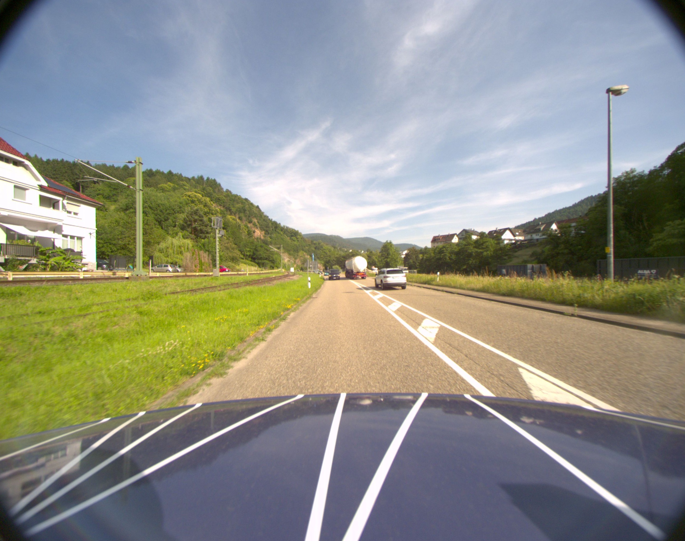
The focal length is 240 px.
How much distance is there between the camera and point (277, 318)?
319 inches

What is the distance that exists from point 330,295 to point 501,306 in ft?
34.4

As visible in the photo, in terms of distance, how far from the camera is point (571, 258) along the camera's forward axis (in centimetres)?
7414

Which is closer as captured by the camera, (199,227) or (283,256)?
(283,256)

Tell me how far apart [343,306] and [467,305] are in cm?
541

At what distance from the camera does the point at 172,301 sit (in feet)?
32.2

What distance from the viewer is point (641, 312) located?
6322 millimetres

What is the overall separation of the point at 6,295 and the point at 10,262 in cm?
1931

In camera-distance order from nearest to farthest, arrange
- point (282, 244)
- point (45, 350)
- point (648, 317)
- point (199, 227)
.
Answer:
point (45, 350)
point (648, 317)
point (282, 244)
point (199, 227)

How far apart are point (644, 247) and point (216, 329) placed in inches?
3905

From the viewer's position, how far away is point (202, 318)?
777cm

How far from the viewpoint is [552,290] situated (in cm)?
954

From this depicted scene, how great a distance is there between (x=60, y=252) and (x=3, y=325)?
2364cm

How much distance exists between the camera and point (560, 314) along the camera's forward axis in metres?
7.27

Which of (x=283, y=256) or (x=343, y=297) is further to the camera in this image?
(x=283, y=256)

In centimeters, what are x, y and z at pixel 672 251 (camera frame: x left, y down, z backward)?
(-7837, -519, -5735)

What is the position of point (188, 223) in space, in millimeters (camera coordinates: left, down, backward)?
(45742, -14782, -70945)

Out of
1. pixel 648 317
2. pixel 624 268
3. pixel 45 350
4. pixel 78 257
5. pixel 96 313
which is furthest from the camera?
pixel 78 257

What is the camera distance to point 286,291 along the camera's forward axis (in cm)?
1752

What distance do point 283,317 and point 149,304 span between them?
5.07 meters

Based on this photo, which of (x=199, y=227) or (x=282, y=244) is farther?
(x=199, y=227)

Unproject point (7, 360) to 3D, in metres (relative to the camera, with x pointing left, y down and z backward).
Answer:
(5.30, 1.37, -3.79)

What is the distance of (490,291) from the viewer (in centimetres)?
1296
